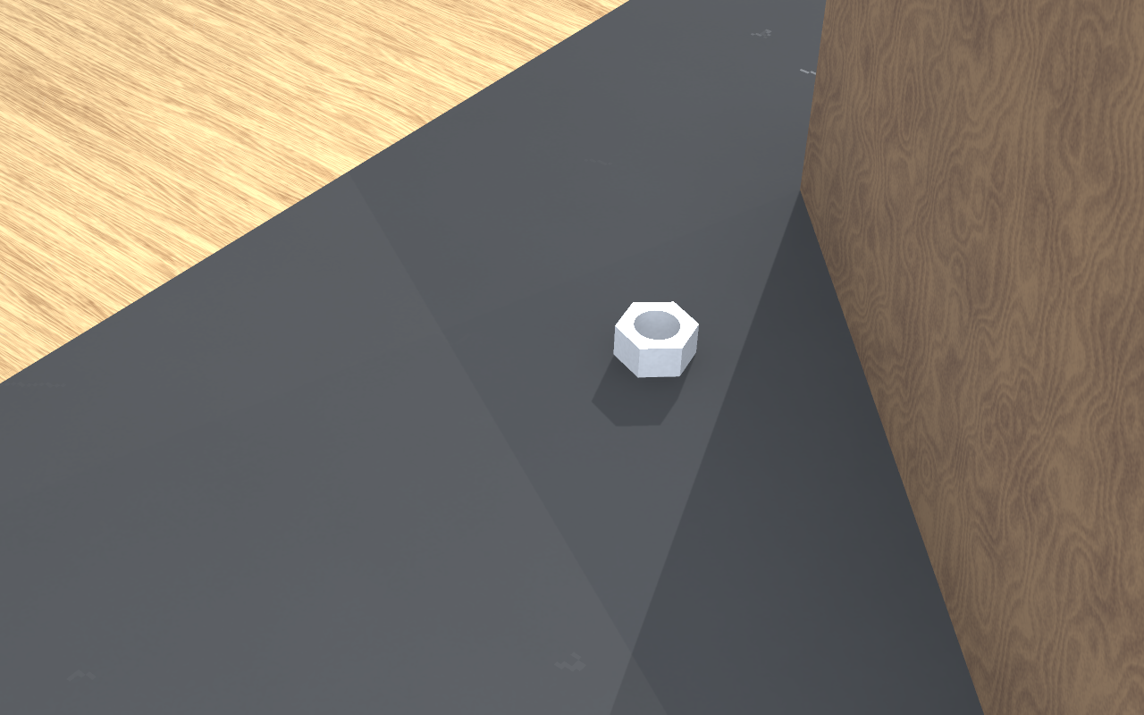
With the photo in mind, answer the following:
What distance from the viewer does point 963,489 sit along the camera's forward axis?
253mm

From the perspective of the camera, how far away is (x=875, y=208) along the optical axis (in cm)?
29.3

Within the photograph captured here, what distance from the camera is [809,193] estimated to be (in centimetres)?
33.9

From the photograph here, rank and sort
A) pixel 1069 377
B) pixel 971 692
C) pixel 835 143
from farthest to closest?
pixel 835 143 → pixel 971 692 → pixel 1069 377

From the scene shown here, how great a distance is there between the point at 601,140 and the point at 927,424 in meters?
0.117

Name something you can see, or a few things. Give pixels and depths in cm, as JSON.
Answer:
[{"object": "nut", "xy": [655, 339], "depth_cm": 31.0}]

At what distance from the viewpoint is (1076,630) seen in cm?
21.1

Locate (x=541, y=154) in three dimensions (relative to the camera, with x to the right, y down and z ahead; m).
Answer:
(-0.006, -0.042, 0.354)

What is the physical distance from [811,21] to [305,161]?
1457 mm

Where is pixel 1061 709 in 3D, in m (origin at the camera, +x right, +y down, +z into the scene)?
(0.062, 0.044, 0.217)

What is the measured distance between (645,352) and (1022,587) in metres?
0.089

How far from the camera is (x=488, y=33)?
2.026 metres

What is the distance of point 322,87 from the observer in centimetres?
192.5

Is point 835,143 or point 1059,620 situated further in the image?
point 835,143

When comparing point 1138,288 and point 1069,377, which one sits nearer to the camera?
point 1138,288

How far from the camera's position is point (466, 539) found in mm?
271

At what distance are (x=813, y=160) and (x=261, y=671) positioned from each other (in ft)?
0.494

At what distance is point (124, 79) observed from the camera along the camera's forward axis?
75.81 inches
